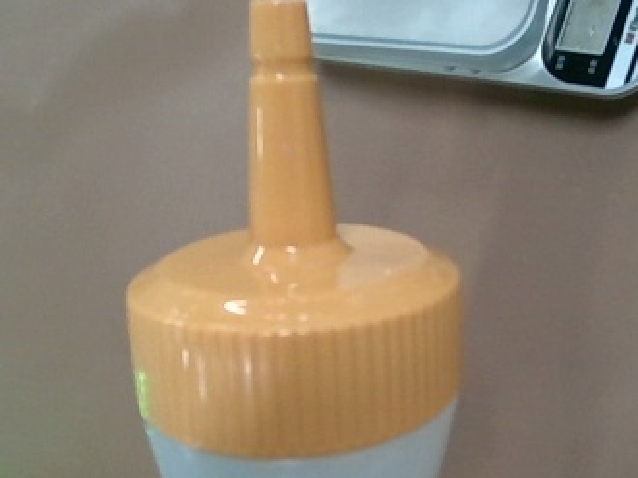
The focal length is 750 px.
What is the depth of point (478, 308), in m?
0.338
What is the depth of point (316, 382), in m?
0.093
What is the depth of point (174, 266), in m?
0.107
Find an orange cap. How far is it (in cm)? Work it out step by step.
Pixel: (296, 337)
Endpoints: (294, 0), (294, 455)
Size in the image = 455 − 0 = 455 px
True size ≈ 6.1 cm
Distance from the camera = focal length × true size / size in the image = 750 × 6.1 / 455 = 10.1 cm
